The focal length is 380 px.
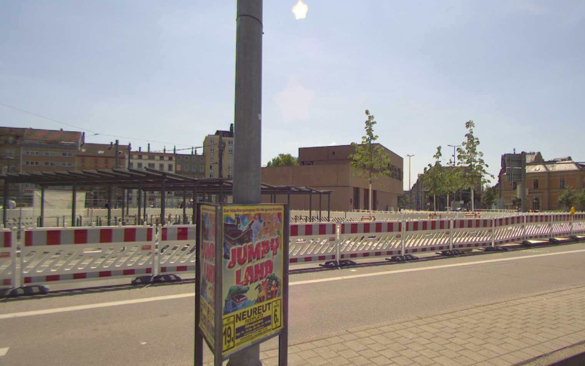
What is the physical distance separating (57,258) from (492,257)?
1213cm

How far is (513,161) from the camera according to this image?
32620 millimetres

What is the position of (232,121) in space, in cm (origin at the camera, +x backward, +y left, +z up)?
(-252, 39, 39)

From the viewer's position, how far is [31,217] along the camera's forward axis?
1846 cm

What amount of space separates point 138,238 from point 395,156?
42.3 m

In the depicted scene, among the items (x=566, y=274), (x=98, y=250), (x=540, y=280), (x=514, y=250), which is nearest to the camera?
(x=540, y=280)

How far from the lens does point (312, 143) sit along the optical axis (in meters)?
41.5

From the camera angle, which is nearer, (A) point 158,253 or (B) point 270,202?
(B) point 270,202

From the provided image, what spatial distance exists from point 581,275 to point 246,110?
7813mm

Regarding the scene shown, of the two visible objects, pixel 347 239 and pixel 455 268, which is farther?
pixel 347 239

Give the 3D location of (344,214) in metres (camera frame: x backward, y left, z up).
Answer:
(-26.48, -3.72, -2.13)

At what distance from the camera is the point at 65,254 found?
464 inches

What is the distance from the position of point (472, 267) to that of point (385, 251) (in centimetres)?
241

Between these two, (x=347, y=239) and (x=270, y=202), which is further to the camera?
(x=347, y=239)

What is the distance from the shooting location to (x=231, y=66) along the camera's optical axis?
100 inches

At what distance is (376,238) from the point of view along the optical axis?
1569 centimetres

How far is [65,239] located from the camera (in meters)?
6.85

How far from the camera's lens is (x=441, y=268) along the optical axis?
330 inches

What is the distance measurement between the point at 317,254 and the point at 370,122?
34.8 ft

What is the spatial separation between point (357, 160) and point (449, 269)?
10355mm

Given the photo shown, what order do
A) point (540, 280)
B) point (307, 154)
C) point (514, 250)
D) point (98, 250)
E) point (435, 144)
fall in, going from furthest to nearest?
1. point (307, 154)
2. point (435, 144)
3. point (98, 250)
4. point (514, 250)
5. point (540, 280)

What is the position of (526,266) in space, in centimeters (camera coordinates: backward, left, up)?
(-844, -542, -184)

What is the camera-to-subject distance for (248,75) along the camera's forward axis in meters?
2.55
